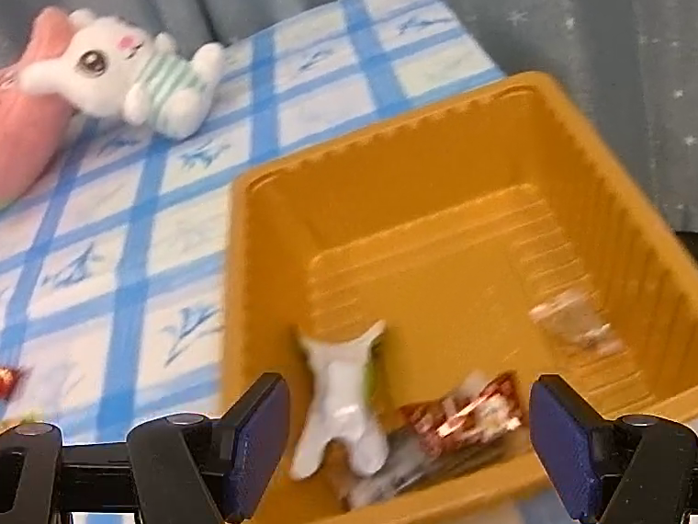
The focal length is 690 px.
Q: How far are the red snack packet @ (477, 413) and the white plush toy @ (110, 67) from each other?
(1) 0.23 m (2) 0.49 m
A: 2
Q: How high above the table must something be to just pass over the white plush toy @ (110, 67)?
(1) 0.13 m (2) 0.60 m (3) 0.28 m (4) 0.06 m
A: 1
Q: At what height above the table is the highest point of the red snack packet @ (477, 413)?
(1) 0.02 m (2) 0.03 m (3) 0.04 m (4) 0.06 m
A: 3
